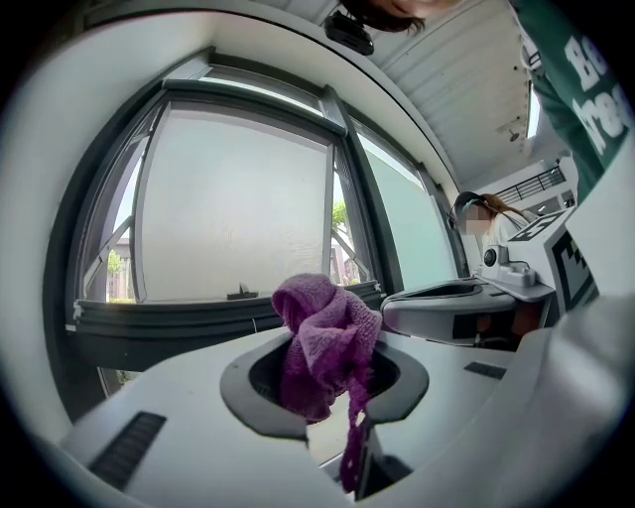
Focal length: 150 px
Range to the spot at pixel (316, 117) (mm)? 529 mm
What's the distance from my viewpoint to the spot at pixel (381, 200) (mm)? 563 mm
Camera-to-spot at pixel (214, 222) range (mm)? 429 mm
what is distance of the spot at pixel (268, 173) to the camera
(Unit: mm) 543 mm
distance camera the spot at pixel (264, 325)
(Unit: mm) 248 mm
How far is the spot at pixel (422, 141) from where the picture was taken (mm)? 1386 mm
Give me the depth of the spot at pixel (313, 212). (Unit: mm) 631 mm
